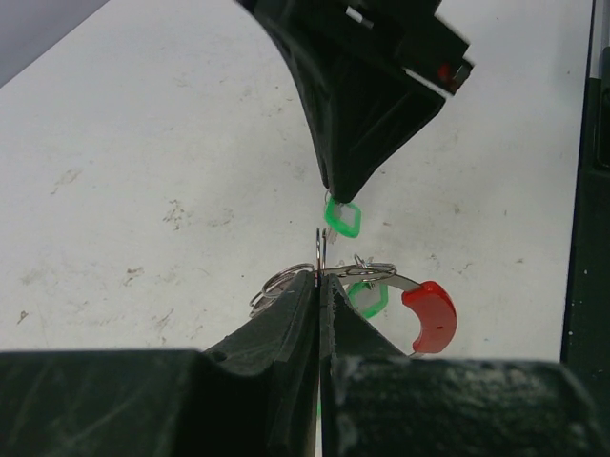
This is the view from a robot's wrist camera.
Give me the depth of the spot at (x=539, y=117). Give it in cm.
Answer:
42.1 cm
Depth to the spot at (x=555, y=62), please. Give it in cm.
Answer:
46.7 cm
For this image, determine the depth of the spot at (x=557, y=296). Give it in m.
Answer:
0.310 m
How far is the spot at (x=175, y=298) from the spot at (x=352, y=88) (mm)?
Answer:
243 mm
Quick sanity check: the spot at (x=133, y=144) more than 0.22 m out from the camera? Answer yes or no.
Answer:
Yes
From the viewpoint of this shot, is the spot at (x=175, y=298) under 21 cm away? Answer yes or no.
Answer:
No
